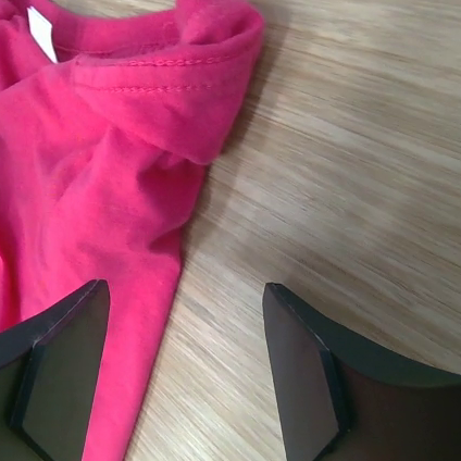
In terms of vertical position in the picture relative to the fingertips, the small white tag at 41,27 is further up.
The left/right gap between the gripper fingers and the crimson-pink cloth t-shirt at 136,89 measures 1.5 centimetres to the left.
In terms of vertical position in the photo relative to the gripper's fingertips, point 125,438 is further down.
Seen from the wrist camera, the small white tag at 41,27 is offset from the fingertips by 6.7 centimetres to the left.
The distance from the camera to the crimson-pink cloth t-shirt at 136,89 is 13.5 centimetres.
